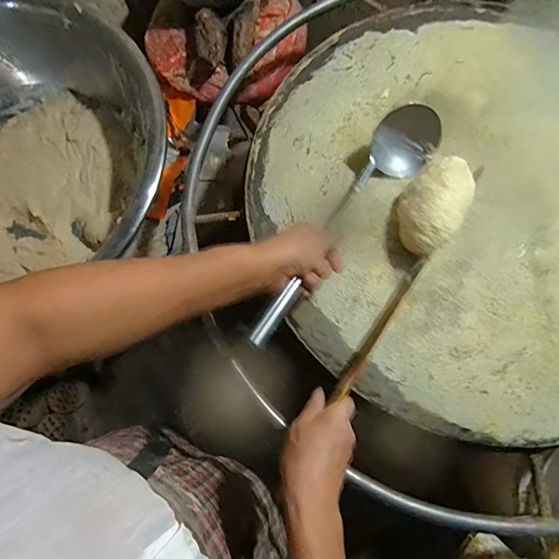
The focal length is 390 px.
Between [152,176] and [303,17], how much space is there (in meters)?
0.362

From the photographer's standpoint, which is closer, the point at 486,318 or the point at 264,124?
the point at 486,318

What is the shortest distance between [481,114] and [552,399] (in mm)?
389

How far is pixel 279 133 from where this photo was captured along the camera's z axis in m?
0.555

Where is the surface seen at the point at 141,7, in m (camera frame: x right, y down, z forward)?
(-0.330, -0.649, 0.934)

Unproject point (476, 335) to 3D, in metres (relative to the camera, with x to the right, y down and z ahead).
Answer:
(0.240, 0.069, 0.476)

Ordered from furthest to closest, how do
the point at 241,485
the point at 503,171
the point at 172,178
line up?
1. the point at 172,178
2. the point at 241,485
3. the point at 503,171

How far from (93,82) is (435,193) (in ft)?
2.419

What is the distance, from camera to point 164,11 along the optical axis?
2.654ft

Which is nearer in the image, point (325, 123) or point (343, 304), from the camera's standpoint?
point (343, 304)

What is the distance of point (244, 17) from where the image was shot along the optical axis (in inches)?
28.54

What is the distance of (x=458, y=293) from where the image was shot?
490 millimetres

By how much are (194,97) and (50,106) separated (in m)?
0.311

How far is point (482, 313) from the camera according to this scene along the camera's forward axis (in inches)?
19.03

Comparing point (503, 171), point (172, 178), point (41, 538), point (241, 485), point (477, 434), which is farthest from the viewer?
point (172, 178)

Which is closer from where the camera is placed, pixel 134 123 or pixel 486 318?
pixel 486 318

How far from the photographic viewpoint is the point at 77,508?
0.219m

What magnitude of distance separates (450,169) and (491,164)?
0.078 metres

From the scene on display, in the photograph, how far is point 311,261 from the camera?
0.398m

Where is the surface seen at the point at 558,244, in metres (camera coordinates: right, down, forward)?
(0.363, -0.045, 0.506)

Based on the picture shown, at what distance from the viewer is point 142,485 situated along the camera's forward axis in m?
0.263

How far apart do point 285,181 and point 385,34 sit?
29.5cm

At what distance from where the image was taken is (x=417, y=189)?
47.5 centimetres
